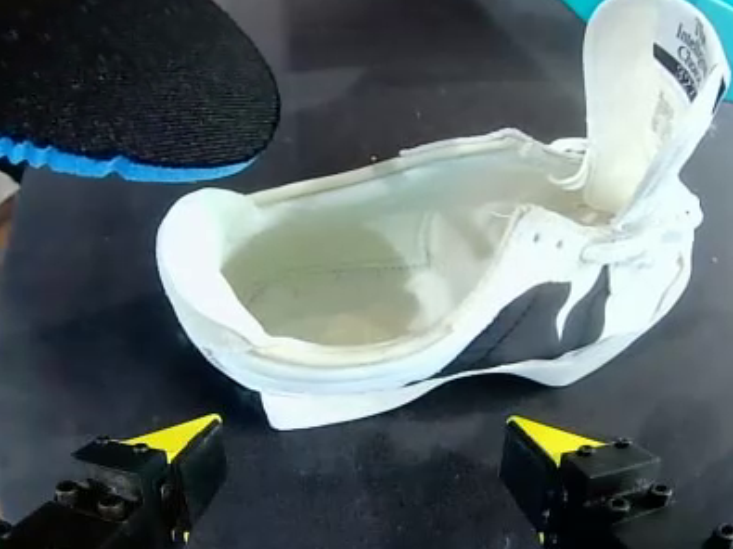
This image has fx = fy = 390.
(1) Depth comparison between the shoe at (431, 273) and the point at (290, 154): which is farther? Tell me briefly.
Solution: Probably the point at (290, 154).
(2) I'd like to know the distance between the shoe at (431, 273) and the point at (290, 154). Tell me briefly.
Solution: I'd say 139 millimetres.
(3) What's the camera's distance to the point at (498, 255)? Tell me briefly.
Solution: About 112 millimetres.
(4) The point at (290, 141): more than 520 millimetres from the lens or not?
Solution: no
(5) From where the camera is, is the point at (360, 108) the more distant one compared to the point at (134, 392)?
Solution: yes
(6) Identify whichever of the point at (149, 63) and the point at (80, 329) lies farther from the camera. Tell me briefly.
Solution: The point at (80, 329), I'd say.
